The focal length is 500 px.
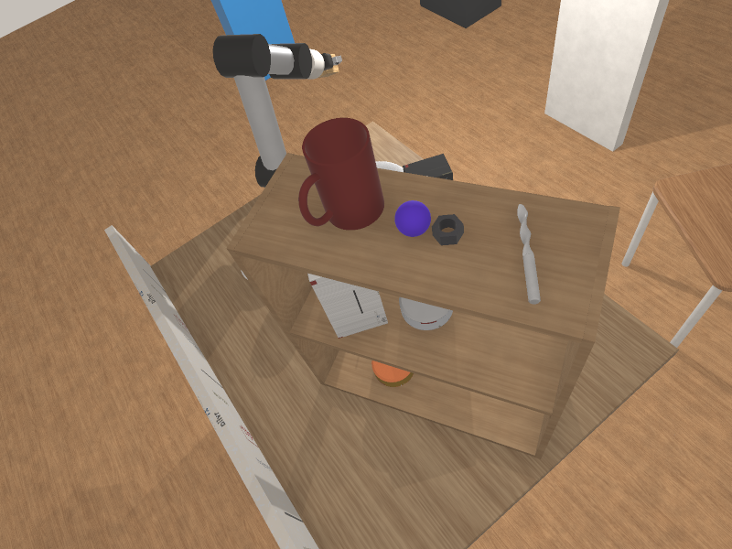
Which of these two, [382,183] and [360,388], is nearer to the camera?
[382,183]

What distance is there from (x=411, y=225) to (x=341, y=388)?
0.541 m

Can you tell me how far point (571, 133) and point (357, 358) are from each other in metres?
1.946

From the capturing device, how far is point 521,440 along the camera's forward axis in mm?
900

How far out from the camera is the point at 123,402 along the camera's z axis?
6.801 feet

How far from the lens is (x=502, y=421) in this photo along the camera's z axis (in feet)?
3.032

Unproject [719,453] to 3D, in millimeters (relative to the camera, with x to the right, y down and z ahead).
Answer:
(1127, 570, 1584)

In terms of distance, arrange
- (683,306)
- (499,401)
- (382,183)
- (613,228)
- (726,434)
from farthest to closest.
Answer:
(683,306), (726,434), (499,401), (382,183), (613,228)

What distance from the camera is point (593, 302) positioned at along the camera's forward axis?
51.3 centimetres

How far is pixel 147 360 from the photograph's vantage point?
85.15 inches

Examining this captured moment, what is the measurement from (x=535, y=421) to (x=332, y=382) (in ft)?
1.312

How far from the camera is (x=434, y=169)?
3.589 feet

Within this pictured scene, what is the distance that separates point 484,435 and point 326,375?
1.092 ft

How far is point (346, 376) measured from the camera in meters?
1.029

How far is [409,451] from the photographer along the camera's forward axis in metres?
0.935

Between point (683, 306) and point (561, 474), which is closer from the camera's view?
point (561, 474)

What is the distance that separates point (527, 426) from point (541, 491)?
0.867 metres

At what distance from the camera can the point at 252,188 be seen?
2638 millimetres

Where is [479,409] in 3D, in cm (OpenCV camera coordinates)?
(21.4, 25.6, 94.4)

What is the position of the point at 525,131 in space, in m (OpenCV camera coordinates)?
(0.806, -0.723, 2.511)

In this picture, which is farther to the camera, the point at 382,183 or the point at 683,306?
the point at 683,306

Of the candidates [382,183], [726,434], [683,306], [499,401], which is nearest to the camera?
[382,183]

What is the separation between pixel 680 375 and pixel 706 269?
477 mm
